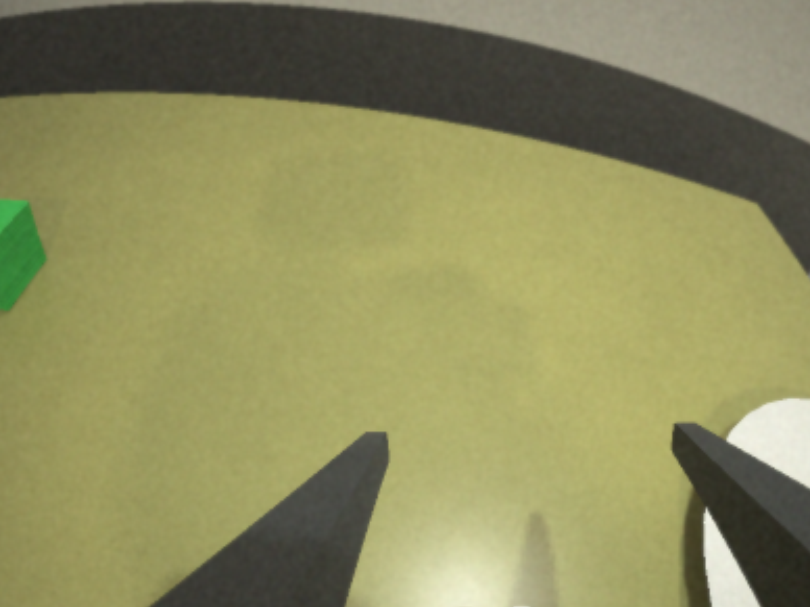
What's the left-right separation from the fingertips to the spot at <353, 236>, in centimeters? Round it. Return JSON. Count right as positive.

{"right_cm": -10}

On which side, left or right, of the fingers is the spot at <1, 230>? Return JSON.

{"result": "left"}

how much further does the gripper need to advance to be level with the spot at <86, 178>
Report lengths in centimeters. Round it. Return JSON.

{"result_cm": 21}

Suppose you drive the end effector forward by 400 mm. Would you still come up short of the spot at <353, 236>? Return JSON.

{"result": false}

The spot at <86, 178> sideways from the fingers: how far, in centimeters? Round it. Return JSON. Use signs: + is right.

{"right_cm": -31}

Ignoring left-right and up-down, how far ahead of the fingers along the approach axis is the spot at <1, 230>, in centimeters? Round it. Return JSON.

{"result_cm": 9}

